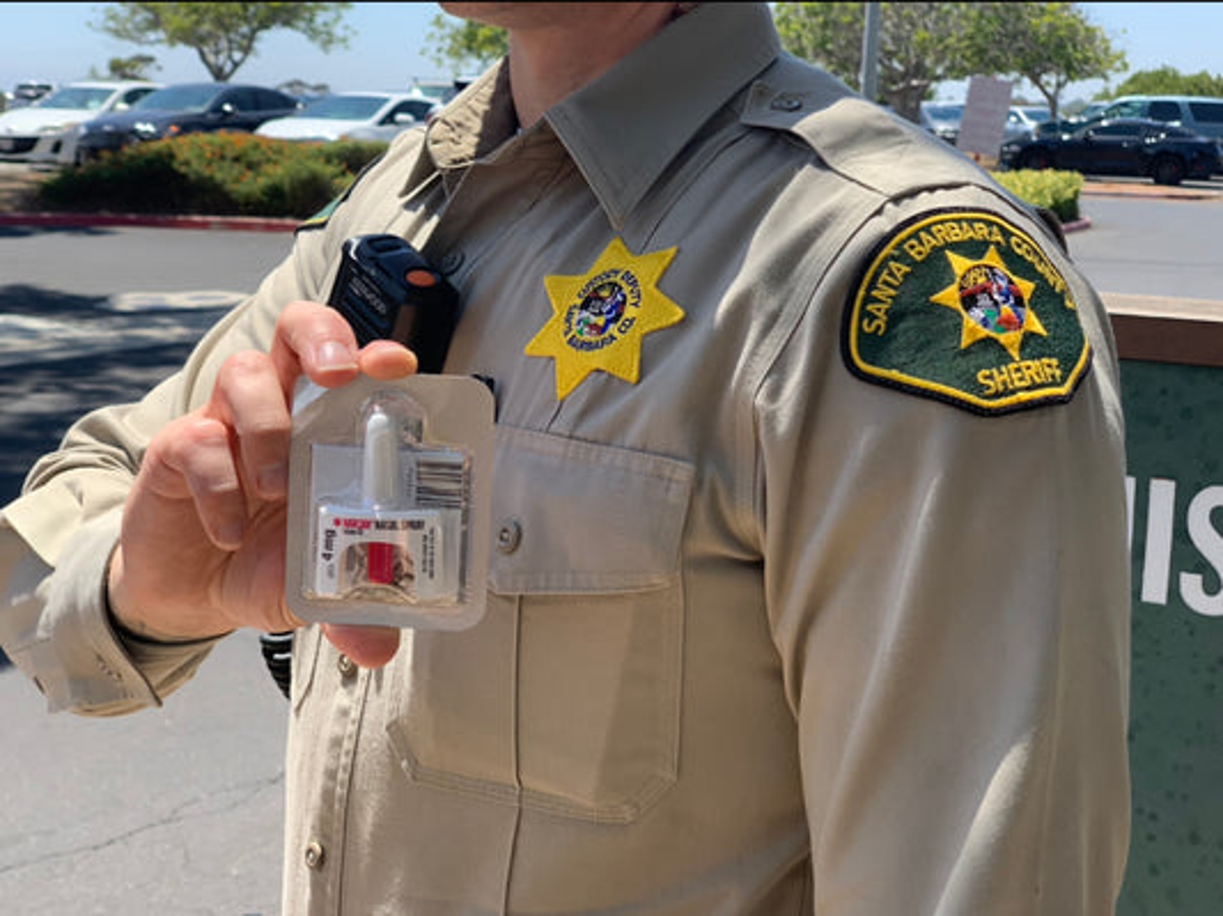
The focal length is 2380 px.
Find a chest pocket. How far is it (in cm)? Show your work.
Location: (558, 639)
Edges: (512, 800), (618, 451)
Size in pixels = sqrt((618 - 512)^2 + (800 - 451)^2) = 365 px
Real size ≈ 16.1 cm
Distance from the camera = focal length * real size / size in pixels = 2380 * 16.1 / 365 = 105.0 cm
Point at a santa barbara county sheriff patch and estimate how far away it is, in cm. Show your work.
Location: (967, 317)
Edges: (859, 285), (1088, 352)
Size in pixels = sqrt((1088 - 859)^2 + (352 - 285)^2) = 239 px
Real size ≈ 9.8 cm
Distance from the camera = focal length * real size / size in pixels = 2380 * 9.8 / 239 = 97.6 cm
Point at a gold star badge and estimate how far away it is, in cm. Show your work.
Location: (604, 315)
Edges: (556, 396), (671, 249)
Size in pixels = sqrt((671 - 556)^2 + (396 - 249)^2) = 187 px
Real size ≈ 8.2 cm
Distance from the camera = focal length * real size / size in pixels = 2380 * 8.2 / 187 = 104.4 cm
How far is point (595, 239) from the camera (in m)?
1.092
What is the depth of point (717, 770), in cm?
104.2
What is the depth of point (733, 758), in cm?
104.2
